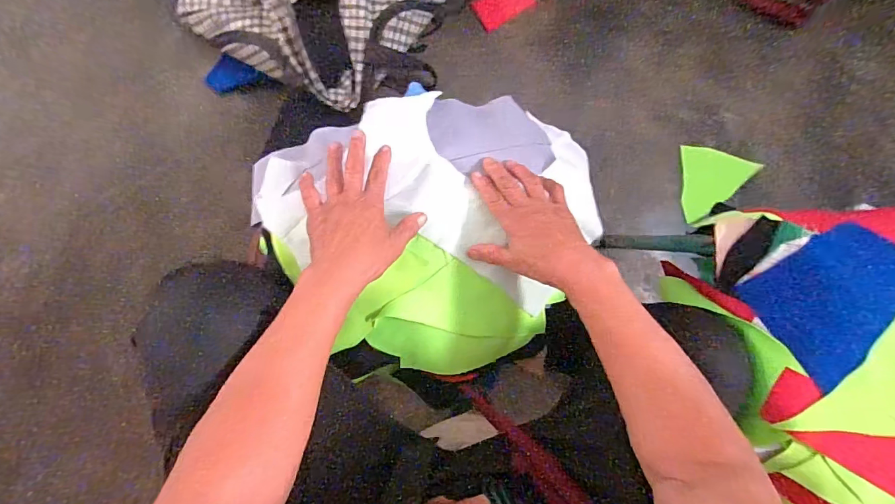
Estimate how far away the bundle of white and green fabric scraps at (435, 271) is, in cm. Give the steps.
Endpoints: (250, 223), (601, 223)
True span ≈ 41.9 cm
Span in the image = 601 − 250 = 351 px
Focal length ≈ 430 px
Distance = focal length × true span / span in the image = 430 × 41.9 / 351 = 51.3 cm
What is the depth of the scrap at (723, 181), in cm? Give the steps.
Endpoints: (680, 166), (764, 166)
True span ≈ 17.9 cm
Span in the image = 764 − 680 = 84 px
Distance = focal length × true span / span in the image = 430 × 17.9 / 84 = 91.6 cm
